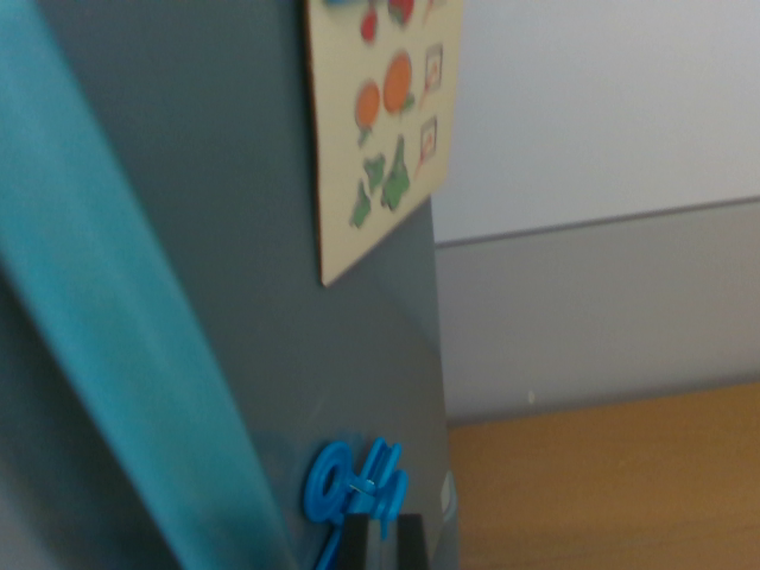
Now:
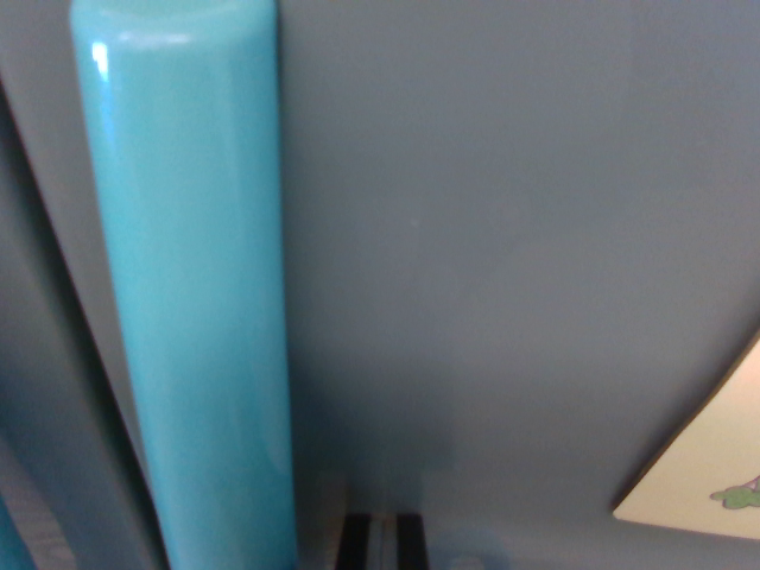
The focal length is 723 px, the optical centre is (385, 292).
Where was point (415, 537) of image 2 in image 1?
on the gripper
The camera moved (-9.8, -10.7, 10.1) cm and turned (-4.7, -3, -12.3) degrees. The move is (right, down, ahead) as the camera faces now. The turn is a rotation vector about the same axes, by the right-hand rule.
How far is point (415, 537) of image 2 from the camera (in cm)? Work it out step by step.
In image 1: it moves with the camera, so can't triangulate
Depth by eye ≈ 13.3 cm
